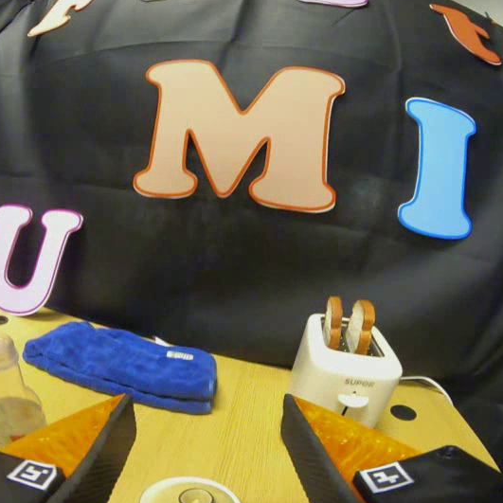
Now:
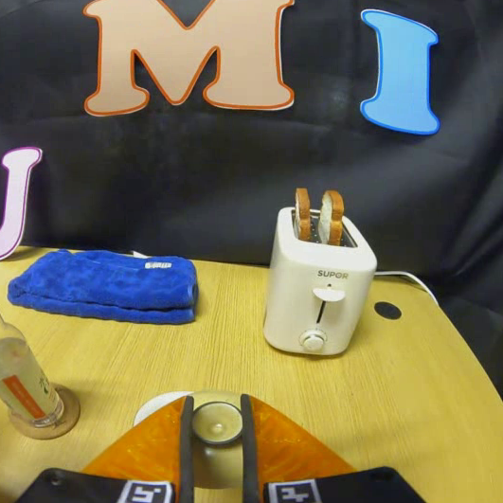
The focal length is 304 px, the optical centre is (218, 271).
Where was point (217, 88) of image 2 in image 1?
[263, 184]
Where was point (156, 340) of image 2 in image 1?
[170, 426]
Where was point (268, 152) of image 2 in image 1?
[304, 253]
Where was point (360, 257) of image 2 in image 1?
[386, 366]
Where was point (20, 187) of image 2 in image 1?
[55, 249]
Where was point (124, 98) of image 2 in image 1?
[173, 181]
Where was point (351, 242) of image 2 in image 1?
[378, 351]
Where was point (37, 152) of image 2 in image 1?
[77, 219]
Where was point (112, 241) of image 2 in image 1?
[136, 323]
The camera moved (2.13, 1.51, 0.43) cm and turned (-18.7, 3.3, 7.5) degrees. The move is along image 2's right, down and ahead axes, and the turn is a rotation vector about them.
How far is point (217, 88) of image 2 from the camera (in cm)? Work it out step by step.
In image 1: (263, 184)
Lens distortion: too large to triangulate
Depth by eye ≈ 44.3 cm
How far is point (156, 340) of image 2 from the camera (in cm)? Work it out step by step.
In image 1: (170, 426)
Lens distortion: too large to triangulate
Depth by eye ≈ 41.9 cm
